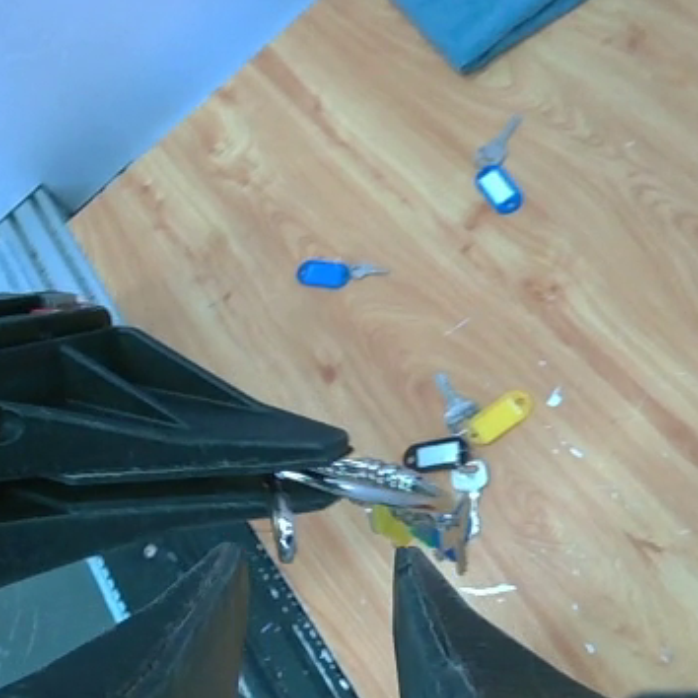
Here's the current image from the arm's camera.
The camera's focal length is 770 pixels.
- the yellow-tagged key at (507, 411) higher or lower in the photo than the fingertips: higher
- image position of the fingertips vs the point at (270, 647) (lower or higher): higher
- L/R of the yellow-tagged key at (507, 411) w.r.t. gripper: right
